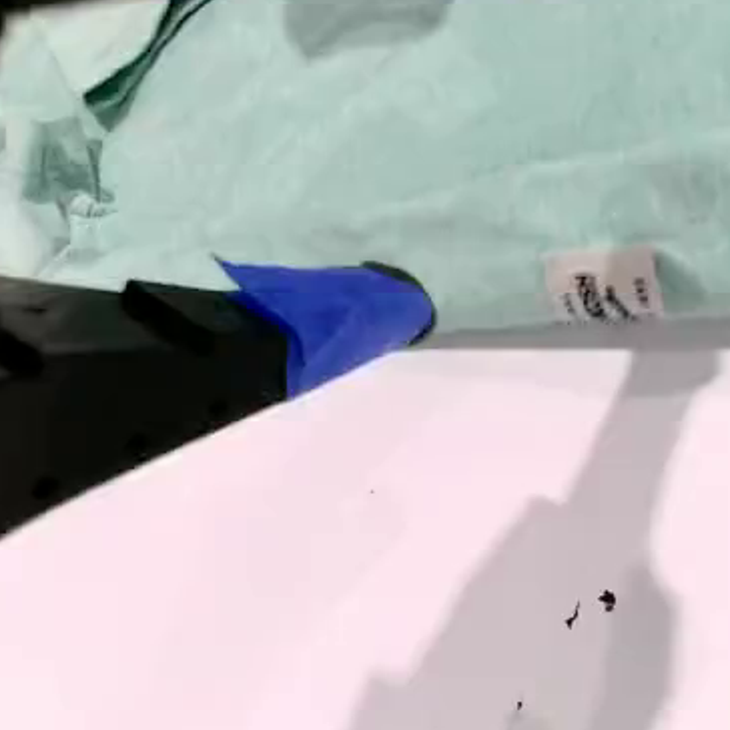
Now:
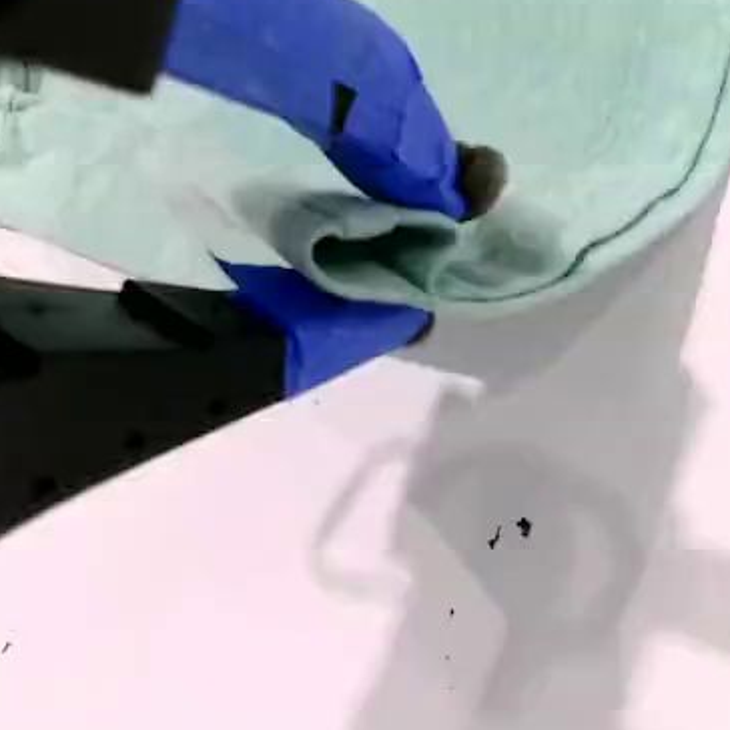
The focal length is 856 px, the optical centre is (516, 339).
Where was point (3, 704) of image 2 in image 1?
out of view
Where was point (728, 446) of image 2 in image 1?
out of view
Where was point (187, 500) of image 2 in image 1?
[214, 607]
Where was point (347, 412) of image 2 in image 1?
[425, 489]
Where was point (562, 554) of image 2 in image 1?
[663, 615]
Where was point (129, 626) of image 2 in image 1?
out of view
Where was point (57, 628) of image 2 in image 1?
out of view
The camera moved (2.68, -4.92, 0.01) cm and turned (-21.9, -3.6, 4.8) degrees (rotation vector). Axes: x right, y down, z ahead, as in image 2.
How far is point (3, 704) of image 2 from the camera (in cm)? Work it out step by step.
Match in image 1: out of view, so can't triangulate
Depth by eye ~ 26.0 cm
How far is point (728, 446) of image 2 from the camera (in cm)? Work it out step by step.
Match in image 1: out of view, so can't triangulate
Depth by eye ~ 12.9 cm
